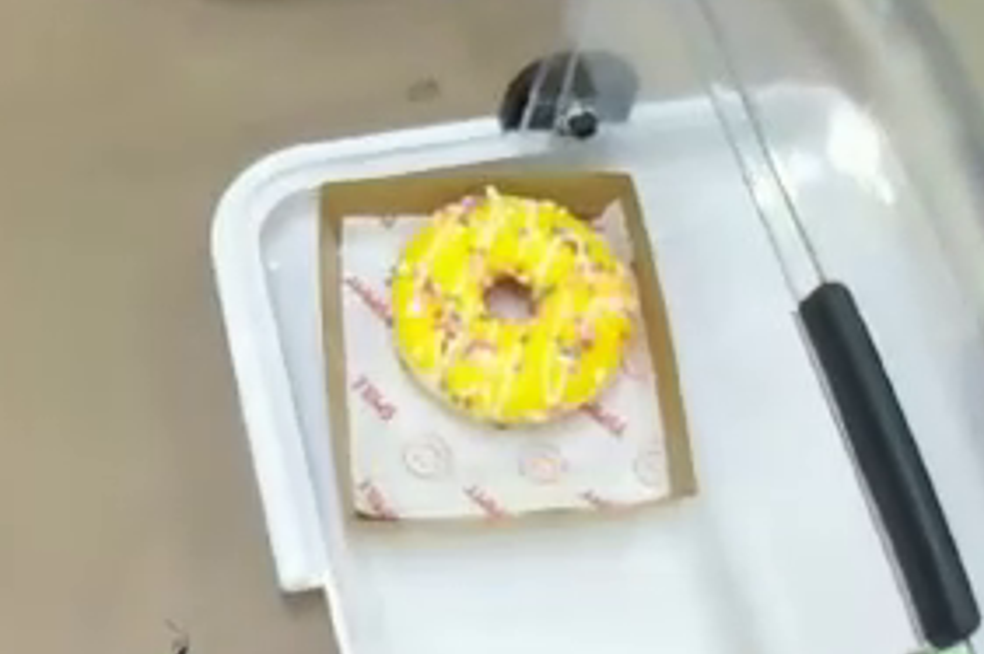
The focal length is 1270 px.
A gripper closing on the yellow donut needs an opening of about 9 centimetres.
